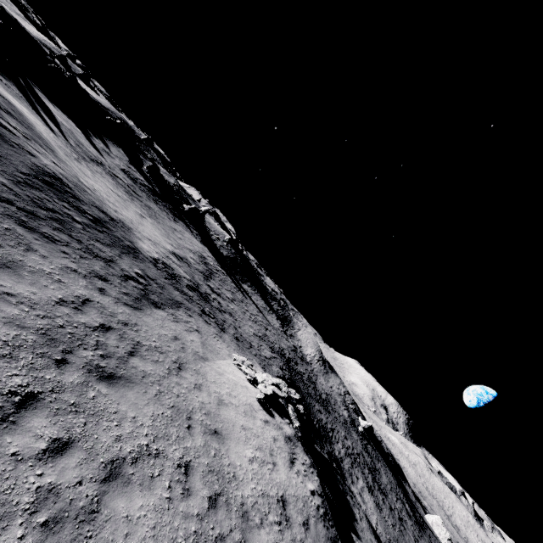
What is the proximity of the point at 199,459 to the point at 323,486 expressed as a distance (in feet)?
25.4

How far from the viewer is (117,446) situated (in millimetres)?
5938

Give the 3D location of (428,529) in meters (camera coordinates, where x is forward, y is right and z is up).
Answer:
(50.34, 29.03, -47.91)

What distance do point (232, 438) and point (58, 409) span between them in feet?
19.8

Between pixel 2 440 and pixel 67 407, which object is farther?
pixel 67 407

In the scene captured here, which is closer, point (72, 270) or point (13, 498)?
point (13, 498)

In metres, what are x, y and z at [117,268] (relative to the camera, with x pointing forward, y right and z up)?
(12.26, -6.95, 0.13)

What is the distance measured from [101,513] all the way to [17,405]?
2424 millimetres

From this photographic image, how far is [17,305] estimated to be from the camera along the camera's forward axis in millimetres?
6465

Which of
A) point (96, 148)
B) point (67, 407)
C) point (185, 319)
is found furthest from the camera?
point (96, 148)

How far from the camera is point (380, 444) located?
2667 inches

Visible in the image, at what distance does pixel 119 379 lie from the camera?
7500 millimetres

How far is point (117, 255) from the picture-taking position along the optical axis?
13.2 metres

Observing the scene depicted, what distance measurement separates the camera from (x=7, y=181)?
955 centimetres

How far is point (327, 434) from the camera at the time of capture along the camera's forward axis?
1462 inches

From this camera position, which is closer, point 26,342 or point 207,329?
point 26,342

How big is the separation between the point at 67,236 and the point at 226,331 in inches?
569

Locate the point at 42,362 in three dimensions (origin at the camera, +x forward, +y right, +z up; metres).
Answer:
(5.93, -5.00, -1.99)

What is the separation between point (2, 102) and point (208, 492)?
19698 mm

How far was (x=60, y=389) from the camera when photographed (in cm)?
582

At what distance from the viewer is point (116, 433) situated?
6.18m

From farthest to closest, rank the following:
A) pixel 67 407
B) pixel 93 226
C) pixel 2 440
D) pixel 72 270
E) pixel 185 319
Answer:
pixel 185 319
pixel 93 226
pixel 72 270
pixel 67 407
pixel 2 440

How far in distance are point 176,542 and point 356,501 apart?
59.0 ft
